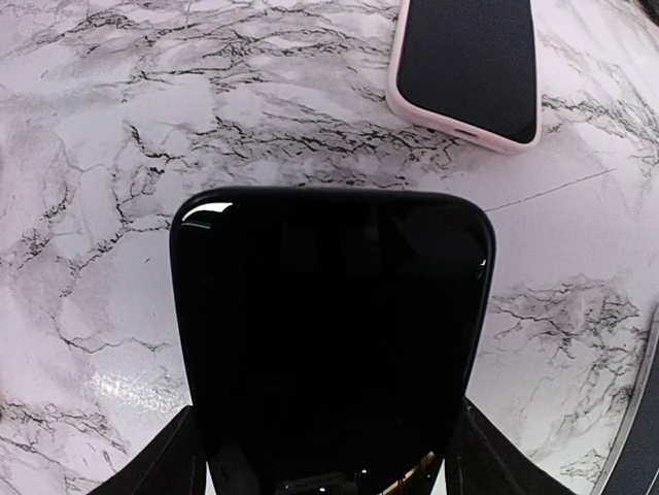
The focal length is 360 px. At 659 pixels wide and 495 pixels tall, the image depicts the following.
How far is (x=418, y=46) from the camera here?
0.136 meters

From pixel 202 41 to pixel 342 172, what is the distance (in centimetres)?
9.2

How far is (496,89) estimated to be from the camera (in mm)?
137

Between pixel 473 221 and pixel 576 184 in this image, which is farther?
pixel 576 184

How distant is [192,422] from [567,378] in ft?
0.563

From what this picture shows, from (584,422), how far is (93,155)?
0.926 ft

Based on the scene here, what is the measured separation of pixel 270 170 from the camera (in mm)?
139

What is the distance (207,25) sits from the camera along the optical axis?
0.466 feet

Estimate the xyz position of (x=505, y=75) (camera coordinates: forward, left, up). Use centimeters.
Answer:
(13.8, -8.6, 7.9)

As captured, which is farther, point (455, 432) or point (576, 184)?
point (576, 184)

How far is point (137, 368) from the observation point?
0.128 meters

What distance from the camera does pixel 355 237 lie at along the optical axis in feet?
0.241

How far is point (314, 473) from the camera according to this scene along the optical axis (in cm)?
8.6

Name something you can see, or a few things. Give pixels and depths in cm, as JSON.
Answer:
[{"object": "black phone", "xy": [327, 330], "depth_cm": 7.8}, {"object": "pale pink case", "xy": [469, 67], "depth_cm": 13.7}]

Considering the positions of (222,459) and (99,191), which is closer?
(222,459)

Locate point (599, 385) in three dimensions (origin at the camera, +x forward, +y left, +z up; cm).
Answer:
(14.3, -15.3, -7.7)

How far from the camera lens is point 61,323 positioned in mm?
126

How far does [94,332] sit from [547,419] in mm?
217
